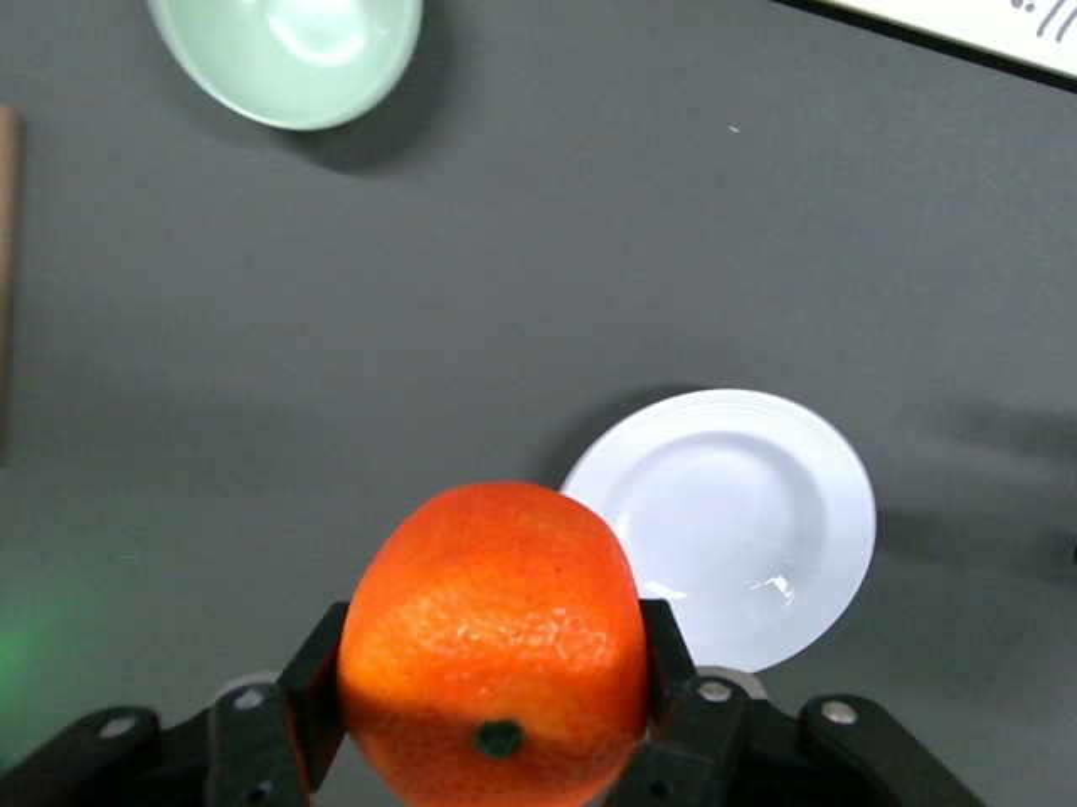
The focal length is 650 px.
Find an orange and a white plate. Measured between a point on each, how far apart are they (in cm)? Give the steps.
Orange: pixel (492, 668), depth ≈ 12.4 cm
White plate: pixel (734, 496), depth ≈ 46.1 cm
Offset in the image plane ≈ 14.5 cm
Depth offset = 46.1 - 12.4 = 33.7 cm
Straight-line distance = sqrt(offset in the image plane^2 + depth offset^2) = sqrt(14.5^2 + 33.7^2) = 36.7 cm
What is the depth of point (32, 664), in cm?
50.6
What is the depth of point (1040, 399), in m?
0.452
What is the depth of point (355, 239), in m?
0.418
